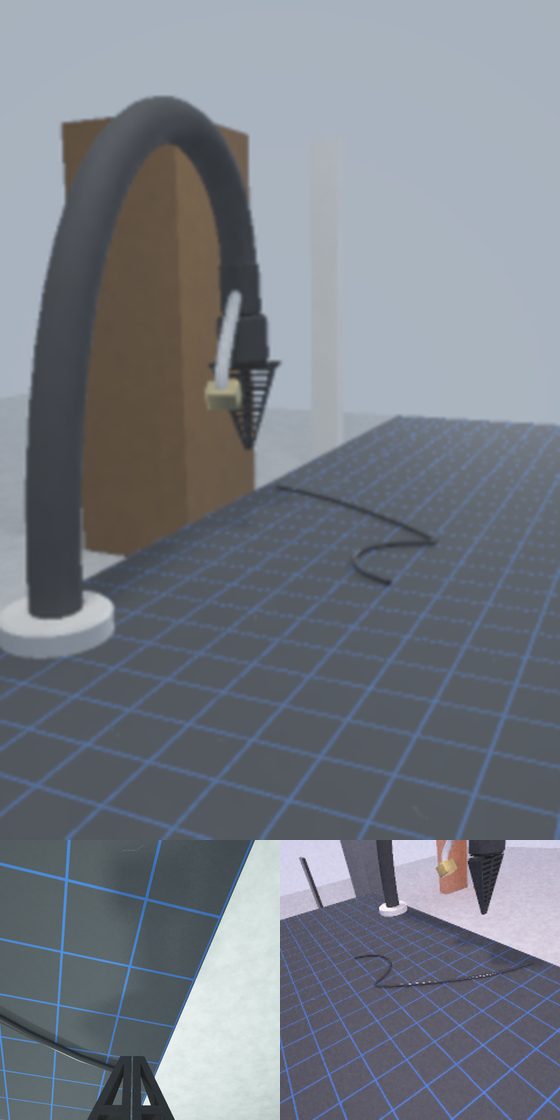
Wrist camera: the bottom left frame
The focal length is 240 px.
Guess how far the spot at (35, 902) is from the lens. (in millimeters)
About 143 mm
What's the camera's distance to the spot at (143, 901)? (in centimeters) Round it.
About 14 cm
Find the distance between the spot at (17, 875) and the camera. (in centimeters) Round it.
About 13 cm
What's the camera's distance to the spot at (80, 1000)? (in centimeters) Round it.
About 18 cm
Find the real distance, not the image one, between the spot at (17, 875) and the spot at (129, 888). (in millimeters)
About 62 mm
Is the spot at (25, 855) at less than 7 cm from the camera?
No
